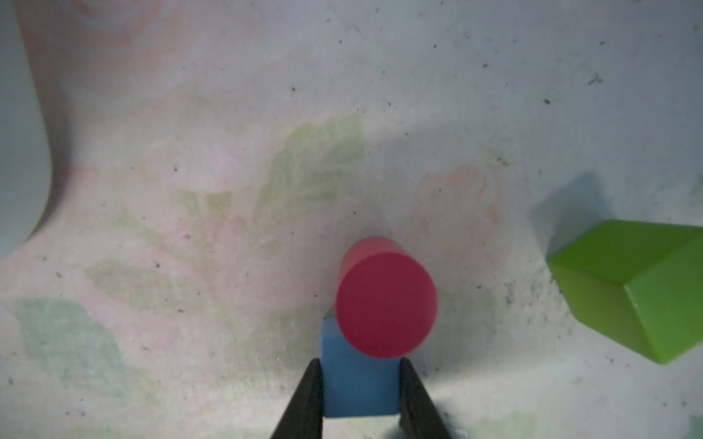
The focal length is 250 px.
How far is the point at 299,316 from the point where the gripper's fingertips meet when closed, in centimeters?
2.9

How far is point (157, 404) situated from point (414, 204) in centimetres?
13.0

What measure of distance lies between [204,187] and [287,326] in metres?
0.060

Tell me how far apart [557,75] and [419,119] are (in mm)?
56

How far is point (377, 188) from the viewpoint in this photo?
0.318 ft

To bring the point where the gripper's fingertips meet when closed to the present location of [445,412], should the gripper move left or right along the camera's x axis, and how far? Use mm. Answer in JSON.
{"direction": "right", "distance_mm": 38}

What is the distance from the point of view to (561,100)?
0.097 metres

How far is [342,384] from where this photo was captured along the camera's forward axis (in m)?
0.083

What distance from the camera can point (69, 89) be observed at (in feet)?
0.290

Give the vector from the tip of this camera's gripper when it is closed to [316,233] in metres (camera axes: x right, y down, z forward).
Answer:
(-0.016, -0.048, 0.002)

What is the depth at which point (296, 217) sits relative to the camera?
0.097 metres

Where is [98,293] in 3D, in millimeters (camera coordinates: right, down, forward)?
(-101, 24, 97)

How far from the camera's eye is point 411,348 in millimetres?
72

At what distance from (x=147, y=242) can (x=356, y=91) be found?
97 mm

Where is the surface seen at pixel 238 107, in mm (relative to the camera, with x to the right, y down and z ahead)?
(-44, -42, 92)

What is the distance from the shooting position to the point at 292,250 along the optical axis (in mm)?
98

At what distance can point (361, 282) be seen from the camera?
69 millimetres

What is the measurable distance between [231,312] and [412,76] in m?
0.111

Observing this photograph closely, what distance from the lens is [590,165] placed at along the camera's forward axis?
10.0 centimetres

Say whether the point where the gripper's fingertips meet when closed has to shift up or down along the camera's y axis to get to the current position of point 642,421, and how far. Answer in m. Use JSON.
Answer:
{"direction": "down", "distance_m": 0.032}

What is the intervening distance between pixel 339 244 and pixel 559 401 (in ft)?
0.384

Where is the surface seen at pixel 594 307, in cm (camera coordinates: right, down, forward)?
(8.9, 2.8, 9.1)
